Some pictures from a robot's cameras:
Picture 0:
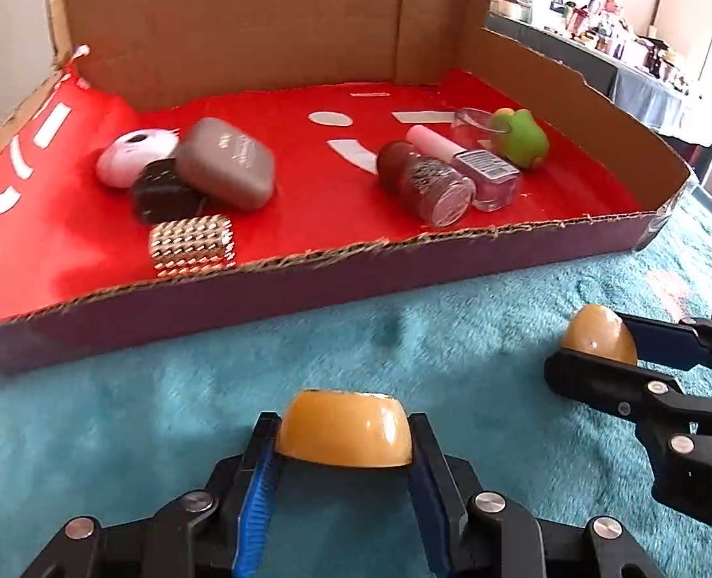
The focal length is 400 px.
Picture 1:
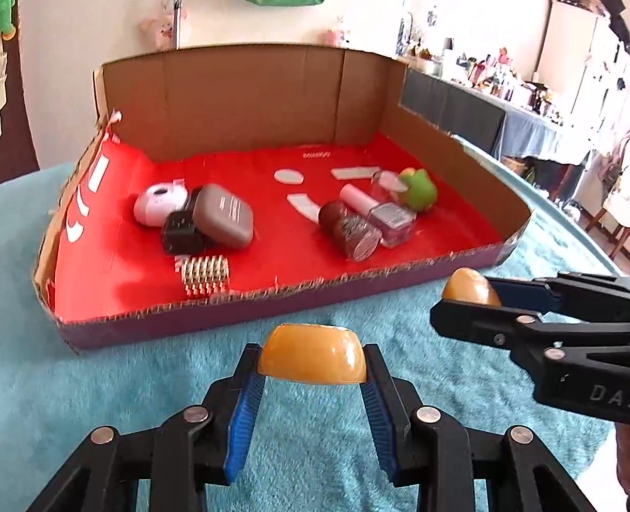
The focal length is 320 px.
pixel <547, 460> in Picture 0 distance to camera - 12 cm
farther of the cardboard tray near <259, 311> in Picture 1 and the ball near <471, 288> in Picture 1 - the cardboard tray
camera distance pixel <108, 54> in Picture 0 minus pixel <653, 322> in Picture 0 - 10 cm
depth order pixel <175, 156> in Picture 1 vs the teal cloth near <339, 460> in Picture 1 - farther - pixel <175, 156> in Picture 1
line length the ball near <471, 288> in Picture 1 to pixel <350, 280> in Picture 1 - 7 cm
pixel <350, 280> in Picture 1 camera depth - 18 cm
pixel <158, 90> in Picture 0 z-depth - 28 cm
